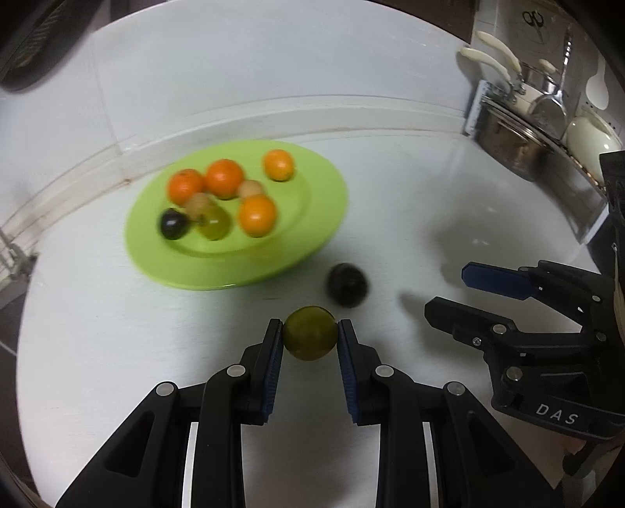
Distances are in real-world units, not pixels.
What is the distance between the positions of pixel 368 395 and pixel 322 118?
14.34 inches

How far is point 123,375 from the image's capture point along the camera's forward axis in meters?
0.116

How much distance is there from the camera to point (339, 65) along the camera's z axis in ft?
0.863

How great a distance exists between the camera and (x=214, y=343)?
0.140 metres

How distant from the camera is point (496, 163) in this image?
0.367 metres

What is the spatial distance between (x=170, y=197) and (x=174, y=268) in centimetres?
8.4

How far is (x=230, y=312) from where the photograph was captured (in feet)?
0.503

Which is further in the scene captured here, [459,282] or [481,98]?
[481,98]

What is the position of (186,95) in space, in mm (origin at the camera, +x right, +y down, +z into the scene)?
(-159, -218, 222)

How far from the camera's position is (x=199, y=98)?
23.3 centimetres

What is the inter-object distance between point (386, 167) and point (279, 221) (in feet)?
0.568

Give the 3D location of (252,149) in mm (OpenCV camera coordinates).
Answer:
(-69, -139, 259)

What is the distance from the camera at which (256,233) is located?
0.178m

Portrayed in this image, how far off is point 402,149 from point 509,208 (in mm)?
193

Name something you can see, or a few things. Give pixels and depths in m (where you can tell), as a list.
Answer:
- green plate (313,250): 0.164 m
- olive-green plum (309,332): 0.105 m
- dish rack (524,129)
- white countertop (410,219): 0.220 m
- dark plum (347,285): 0.148 m

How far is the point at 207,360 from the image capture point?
0.132 meters

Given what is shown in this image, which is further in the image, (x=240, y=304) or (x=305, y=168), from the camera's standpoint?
(x=305, y=168)

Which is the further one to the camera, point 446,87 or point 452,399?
point 446,87
